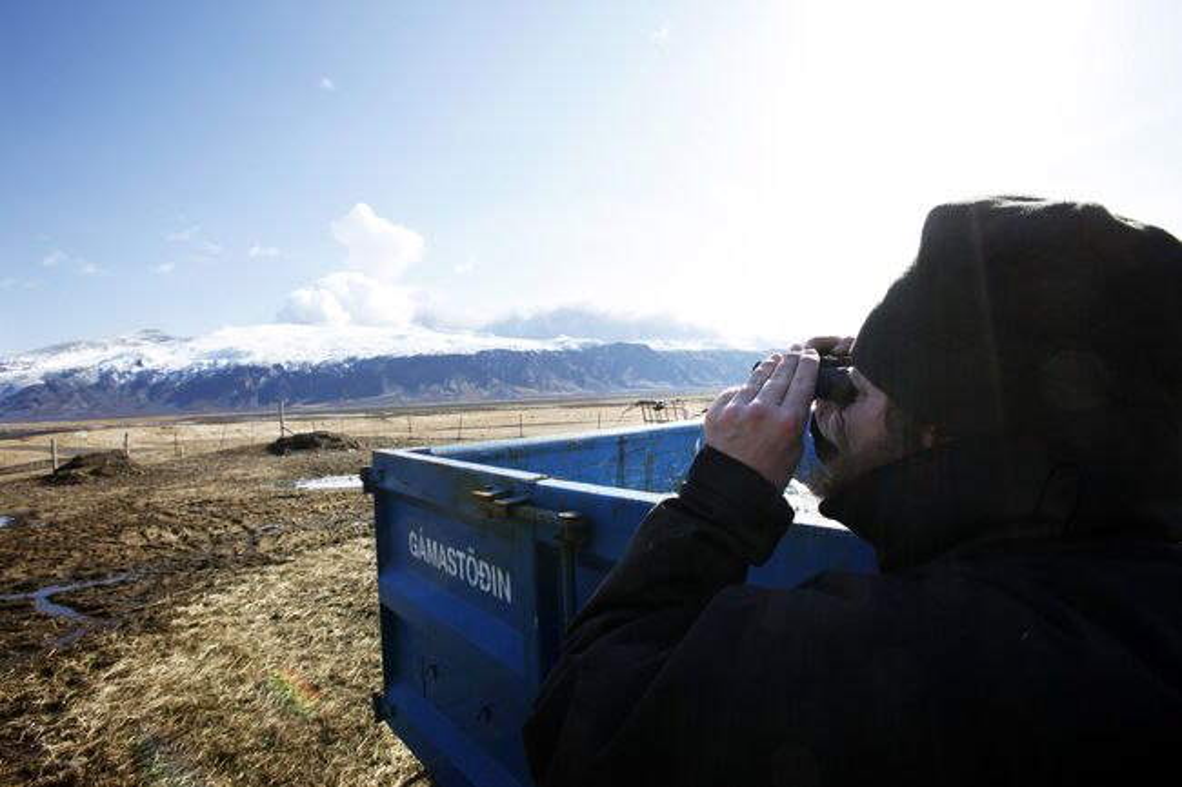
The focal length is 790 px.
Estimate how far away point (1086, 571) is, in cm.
62.8
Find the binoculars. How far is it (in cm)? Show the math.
Pixel: (833, 380)
Endpoints: (755, 362), (857, 389)
Apparent span = √((857 − 755)² + (389 − 362)²) = 106 px
True span ≈ 11.0 cm
Distance = focal length × true span / apparent span = 790 × 11.0 / 106 = 82.0 cm
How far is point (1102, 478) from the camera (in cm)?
67.0
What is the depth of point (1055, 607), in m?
0.619
